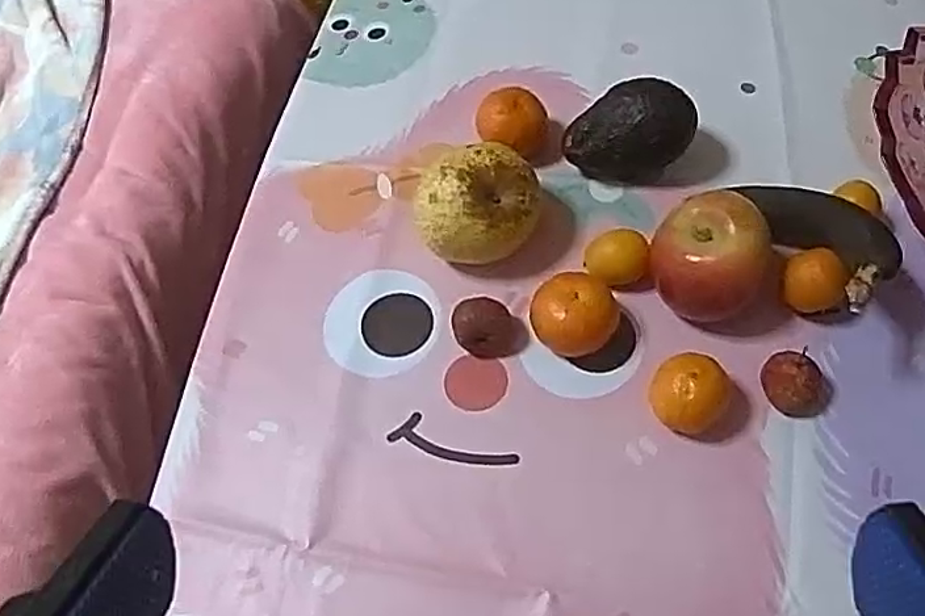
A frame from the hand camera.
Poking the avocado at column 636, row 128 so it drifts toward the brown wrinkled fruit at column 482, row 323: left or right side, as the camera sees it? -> right
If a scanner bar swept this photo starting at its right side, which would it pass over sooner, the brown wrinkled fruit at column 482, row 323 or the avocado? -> the avocado
